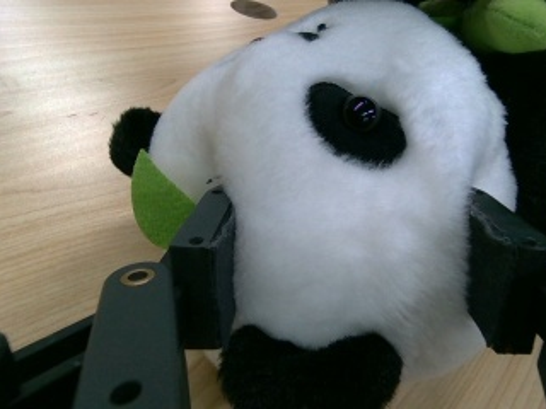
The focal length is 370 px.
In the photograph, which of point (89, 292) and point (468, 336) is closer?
point (468, 336)

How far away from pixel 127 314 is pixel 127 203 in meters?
0.130

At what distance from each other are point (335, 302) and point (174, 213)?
0.054 meters

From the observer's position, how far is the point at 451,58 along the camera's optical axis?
8.9 cm

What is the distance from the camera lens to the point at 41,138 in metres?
0.202

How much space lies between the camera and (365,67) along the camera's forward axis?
0.085m

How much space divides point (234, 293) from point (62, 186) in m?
0.134

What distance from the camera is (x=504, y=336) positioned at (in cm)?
6.7

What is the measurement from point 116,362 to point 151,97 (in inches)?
8.64

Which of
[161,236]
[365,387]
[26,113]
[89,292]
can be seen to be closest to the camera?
[365,387]

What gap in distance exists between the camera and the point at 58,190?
0.181 meters

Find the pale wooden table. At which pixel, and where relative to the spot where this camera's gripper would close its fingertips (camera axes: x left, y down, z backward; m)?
(36, 128), offset (0.144, -0.042, -0.096)

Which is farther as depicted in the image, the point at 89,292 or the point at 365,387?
the point at 89,292

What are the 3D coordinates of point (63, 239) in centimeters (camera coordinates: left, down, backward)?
(8.7, 1.5, -16.3)

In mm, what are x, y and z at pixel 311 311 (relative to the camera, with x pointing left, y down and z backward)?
(-8, 22, -77)

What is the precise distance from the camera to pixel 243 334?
84mm

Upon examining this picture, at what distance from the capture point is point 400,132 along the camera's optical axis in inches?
3.22

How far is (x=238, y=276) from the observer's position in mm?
86
